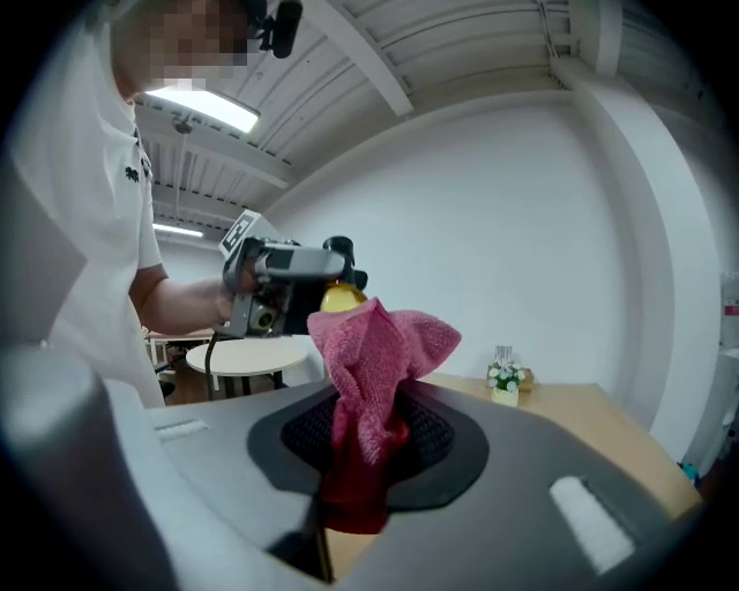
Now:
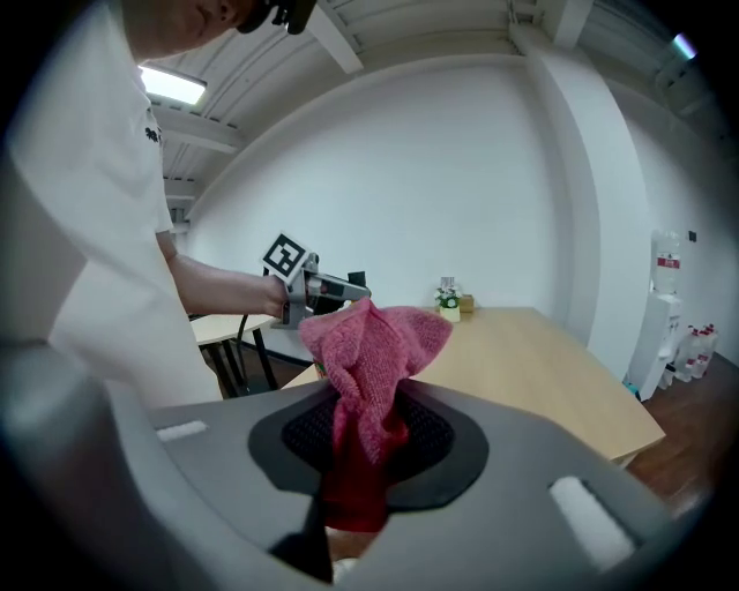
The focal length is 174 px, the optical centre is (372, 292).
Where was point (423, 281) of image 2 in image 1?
[475, 348]
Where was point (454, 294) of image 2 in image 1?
[515, 374]
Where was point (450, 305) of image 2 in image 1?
[510, 388]
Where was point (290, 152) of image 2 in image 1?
[338, 193]
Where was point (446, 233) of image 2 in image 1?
[505, 293]
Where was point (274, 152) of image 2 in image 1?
[322, 192]
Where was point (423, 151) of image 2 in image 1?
[479, 197]
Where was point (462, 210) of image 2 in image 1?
[524, 266]
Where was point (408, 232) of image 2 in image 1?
[459, 289]
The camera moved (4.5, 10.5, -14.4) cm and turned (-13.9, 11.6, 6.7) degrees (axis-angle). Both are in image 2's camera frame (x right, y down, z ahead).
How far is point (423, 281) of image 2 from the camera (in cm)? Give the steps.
In image 1: (475, 348)
Lens distortion: too large to triangulate
Estimated depth ~ 116.8 cm
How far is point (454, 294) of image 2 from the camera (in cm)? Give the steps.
In image 1: (515, 374)
Lens distortion: too large to triangulate
Estimated depth ~ 83.5 cm
